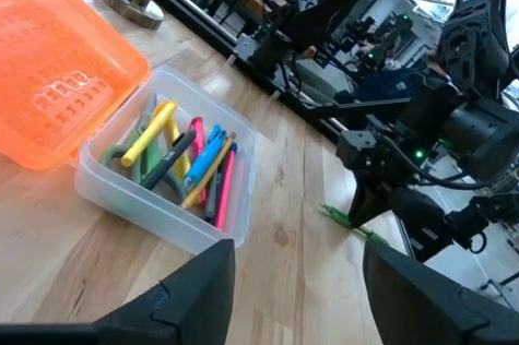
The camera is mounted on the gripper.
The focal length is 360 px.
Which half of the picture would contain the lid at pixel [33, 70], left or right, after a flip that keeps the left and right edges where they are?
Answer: Left.
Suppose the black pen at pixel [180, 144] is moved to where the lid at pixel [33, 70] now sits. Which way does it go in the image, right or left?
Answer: Left.
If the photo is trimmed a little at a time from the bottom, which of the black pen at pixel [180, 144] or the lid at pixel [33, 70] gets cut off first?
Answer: The black pen.
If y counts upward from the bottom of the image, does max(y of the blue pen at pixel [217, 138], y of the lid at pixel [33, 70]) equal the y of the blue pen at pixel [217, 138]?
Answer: No.
